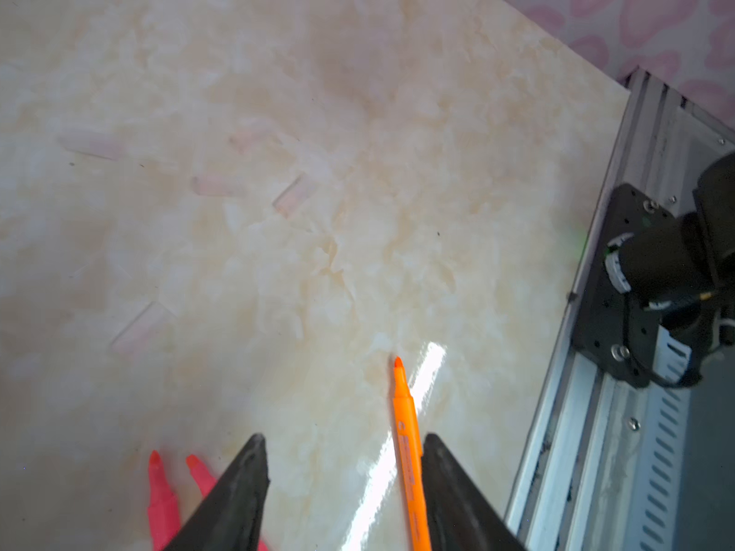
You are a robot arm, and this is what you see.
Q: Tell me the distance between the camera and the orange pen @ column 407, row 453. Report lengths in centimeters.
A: Its depth is about 21.9 centimetres.
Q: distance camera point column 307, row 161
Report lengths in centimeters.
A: That's 27.0 centimetres.
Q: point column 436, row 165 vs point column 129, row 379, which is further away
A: Point column 436, row 165, by depth.
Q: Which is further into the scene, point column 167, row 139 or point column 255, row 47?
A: Point column 255, row 47 is the more distant one.
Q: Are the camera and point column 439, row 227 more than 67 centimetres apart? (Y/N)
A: N.
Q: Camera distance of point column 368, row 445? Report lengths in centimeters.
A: Roughly 21.7 centimetres.
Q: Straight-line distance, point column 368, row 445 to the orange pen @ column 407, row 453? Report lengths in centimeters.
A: Somewhere around 2.8 centimetres.
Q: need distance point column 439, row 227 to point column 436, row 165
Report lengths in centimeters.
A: 6.5 centimetres or so.
